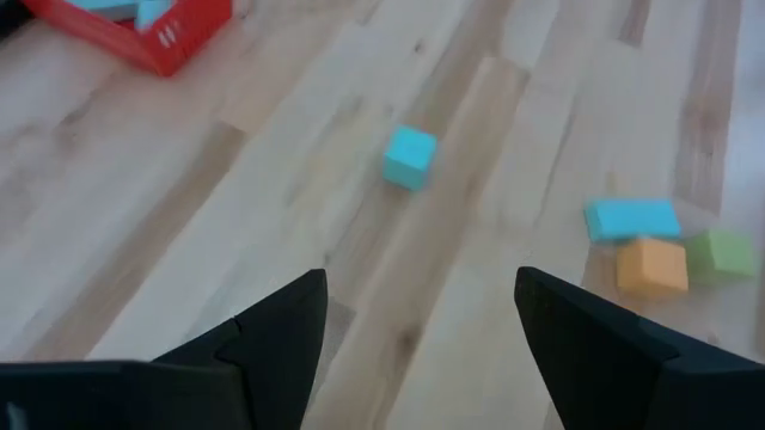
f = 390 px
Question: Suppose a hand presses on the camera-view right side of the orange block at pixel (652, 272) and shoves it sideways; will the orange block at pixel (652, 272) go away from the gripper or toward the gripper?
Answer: Toward the gripper.

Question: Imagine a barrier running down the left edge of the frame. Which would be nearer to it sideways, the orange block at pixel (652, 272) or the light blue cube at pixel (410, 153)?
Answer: The light blue cube.

